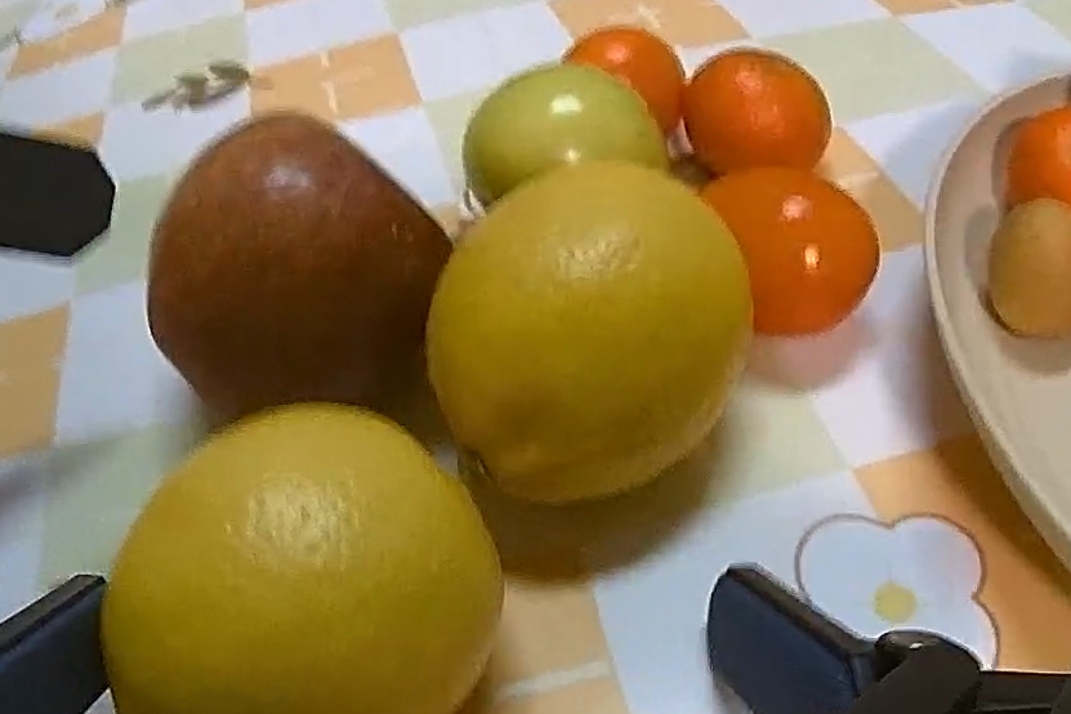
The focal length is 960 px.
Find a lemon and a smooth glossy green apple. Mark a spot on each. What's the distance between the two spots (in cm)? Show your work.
Lemon: pixel (307, 588), depth: about 12.1 cm
Smooth glossy green apple: pixel (565, 111), depth: about 19.7 cm
Difference across the image: about 9.3 cm
Depth difference = 19.7 - 12.1 = 7.6 cm
Total distance = sqrt(difference across the image^2 + depth difference^2) = sqrt(9.3^2 + 7.6^2) = 12.0 cm
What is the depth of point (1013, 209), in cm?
17.3
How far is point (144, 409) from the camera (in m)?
0.222
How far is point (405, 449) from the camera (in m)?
0.139
